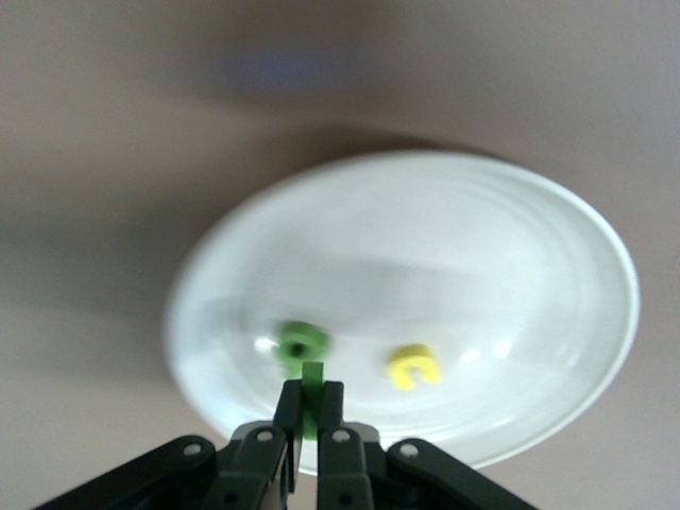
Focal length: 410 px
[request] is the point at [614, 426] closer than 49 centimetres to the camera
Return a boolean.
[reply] True
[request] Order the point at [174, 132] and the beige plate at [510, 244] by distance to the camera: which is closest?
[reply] The point at [174, 132]
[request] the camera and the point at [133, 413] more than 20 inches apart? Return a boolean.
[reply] False
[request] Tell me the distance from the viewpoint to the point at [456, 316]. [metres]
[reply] 0.196 metres
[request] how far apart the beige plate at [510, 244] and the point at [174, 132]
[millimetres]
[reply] 140 millimetres
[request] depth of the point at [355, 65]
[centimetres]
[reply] 13.7 centimetres
